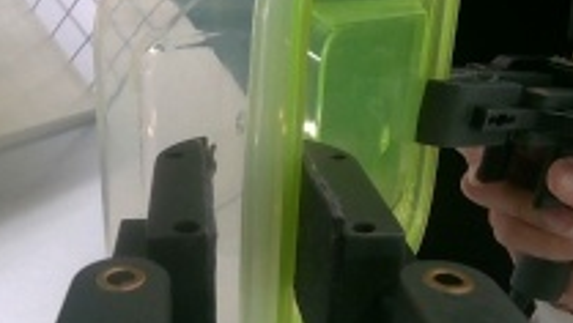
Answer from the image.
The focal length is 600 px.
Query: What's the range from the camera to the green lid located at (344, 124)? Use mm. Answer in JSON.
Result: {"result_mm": 190}
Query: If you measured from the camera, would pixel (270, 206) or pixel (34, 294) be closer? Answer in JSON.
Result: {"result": "pixel (270, 206)"}
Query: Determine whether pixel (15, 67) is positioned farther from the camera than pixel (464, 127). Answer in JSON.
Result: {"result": true}
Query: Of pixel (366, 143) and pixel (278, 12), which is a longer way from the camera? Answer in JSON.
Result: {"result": "pixel (366, 143)"}
